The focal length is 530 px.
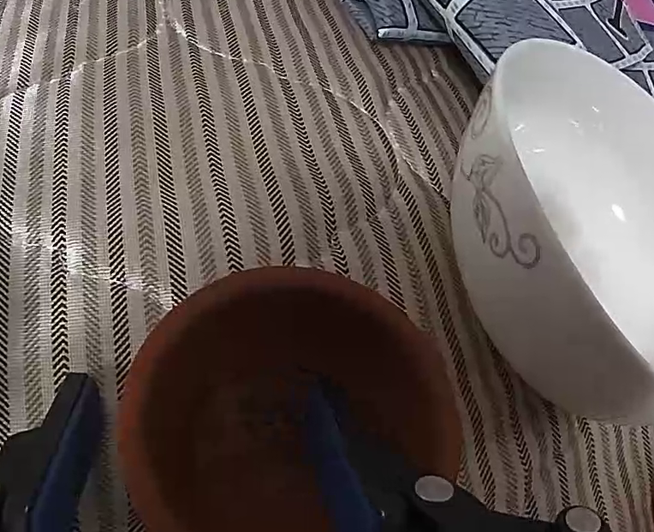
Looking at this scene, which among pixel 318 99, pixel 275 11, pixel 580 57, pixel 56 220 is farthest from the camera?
pixel 275 11

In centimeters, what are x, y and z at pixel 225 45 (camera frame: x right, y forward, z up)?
(-3.6, 18.9, 8.5)

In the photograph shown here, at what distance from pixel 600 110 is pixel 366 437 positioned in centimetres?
14.7

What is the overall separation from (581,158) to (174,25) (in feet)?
0.534

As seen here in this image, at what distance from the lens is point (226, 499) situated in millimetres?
110

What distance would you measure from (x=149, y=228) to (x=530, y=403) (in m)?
0.128

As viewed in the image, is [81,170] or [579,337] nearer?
[579,337]

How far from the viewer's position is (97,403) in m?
0.104

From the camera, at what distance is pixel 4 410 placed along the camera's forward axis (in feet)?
0.346

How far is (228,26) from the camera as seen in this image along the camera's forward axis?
0.195 meters

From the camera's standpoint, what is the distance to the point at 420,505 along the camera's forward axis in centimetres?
7.7

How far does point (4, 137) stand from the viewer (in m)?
0.139

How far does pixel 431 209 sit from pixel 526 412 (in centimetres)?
7.4

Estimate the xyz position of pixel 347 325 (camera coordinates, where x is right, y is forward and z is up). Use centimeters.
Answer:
(0.5, 11.9, -1.3)

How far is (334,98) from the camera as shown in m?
0.191

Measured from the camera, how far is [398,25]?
0.207 meters

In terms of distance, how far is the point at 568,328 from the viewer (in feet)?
0.353

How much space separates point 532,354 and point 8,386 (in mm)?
129

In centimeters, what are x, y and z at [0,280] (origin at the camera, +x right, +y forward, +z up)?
(-8.5, 11.9, -0.4)

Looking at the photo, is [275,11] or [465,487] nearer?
[465,487]

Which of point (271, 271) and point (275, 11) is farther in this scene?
point (275, 11)

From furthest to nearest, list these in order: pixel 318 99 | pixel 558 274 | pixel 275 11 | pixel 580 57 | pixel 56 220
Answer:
pixel 275 11, pixel 318 99, pixel 580 57, pixel 56 220, pixel 558 274

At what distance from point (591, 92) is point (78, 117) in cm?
17.7
